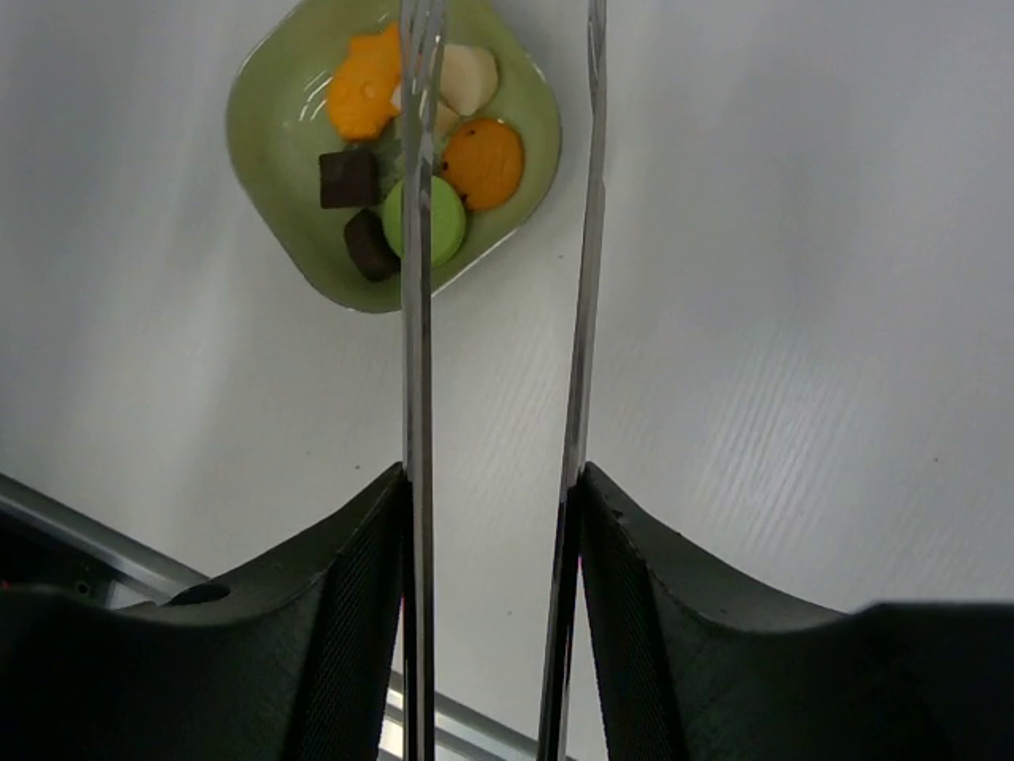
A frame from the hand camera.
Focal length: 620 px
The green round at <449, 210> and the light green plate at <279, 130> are 3.9 inches apart.
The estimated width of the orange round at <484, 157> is 1.6 inches.
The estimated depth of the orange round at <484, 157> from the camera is 11.5 inches.
